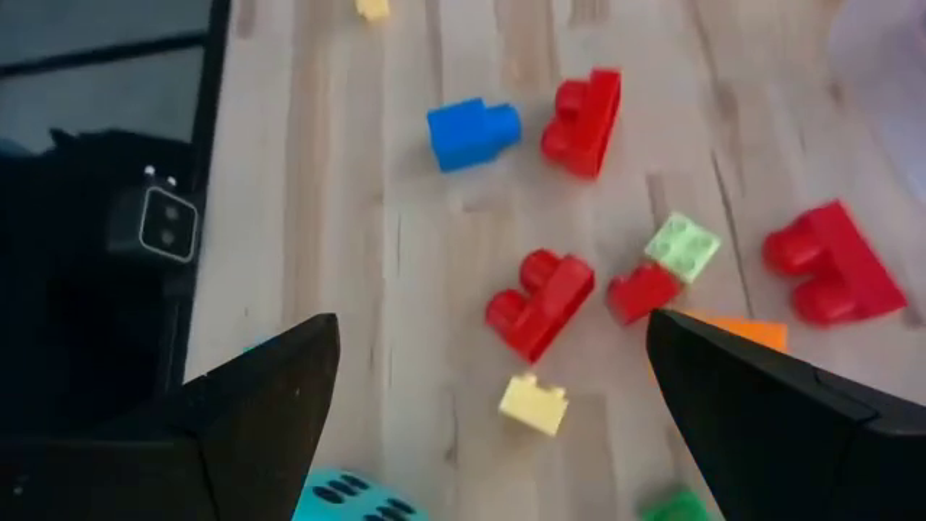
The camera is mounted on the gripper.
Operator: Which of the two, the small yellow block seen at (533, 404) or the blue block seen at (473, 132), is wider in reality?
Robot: The blue block.
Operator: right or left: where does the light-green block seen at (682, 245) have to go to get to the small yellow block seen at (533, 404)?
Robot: Left.
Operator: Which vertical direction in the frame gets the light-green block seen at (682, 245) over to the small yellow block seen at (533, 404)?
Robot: Down.
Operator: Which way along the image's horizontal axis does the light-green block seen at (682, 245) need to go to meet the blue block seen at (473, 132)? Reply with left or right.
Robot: Left.
